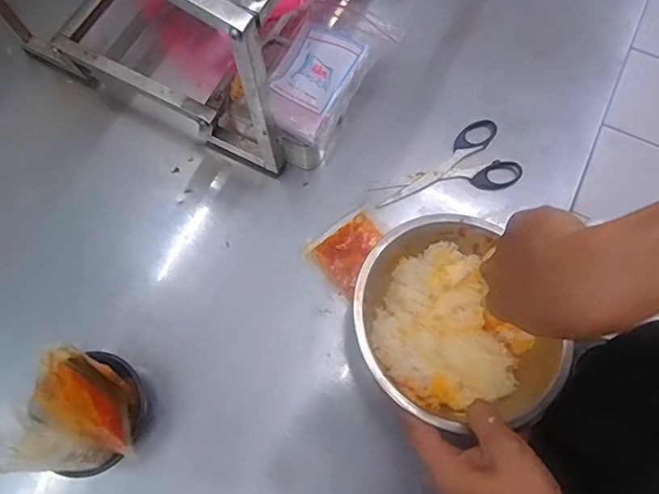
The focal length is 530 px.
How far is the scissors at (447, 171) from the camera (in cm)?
55.1
